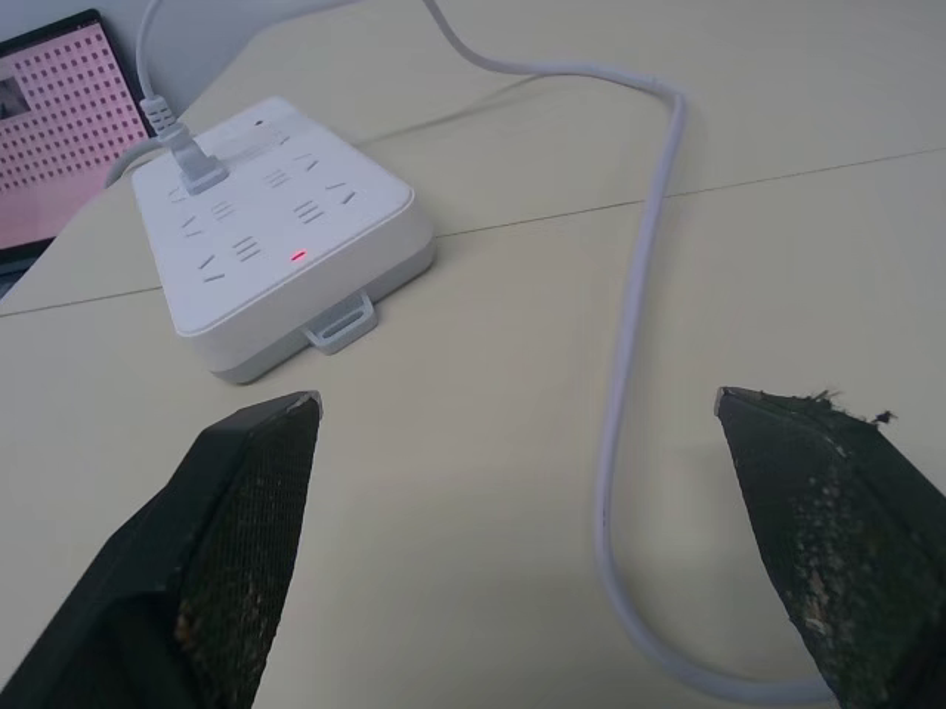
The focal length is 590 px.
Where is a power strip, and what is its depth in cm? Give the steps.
Position in the image: (281, 235)
Edges: (167, 297), (392, 176)
Apparent span = √((392 - 167)² + (297 - 176)²) = 255 px
Physical span ≈ 9.2 cm
Depth = focal length · physical span / apparent span = 590 · 9.2 / 255 = 21.3 cm
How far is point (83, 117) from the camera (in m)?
0.80
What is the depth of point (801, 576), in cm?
7.6
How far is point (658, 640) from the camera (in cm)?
11.1
